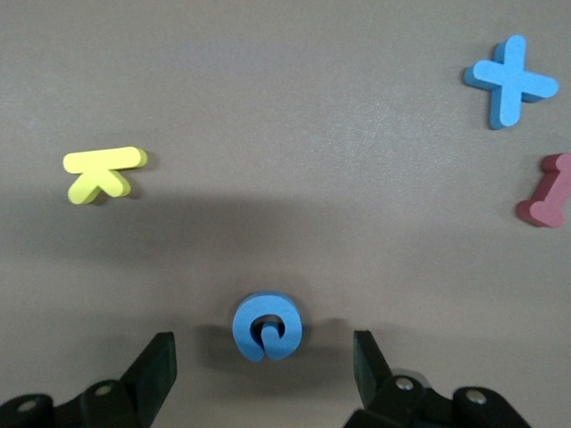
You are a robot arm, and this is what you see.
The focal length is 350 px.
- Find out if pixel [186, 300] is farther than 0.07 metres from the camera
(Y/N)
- Y
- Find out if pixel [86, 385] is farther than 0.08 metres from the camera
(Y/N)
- Y
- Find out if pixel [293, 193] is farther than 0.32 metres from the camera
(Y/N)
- N
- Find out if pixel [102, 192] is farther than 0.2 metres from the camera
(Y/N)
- N
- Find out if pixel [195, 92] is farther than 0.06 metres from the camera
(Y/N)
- Y
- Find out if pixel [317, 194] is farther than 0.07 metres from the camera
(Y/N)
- Y
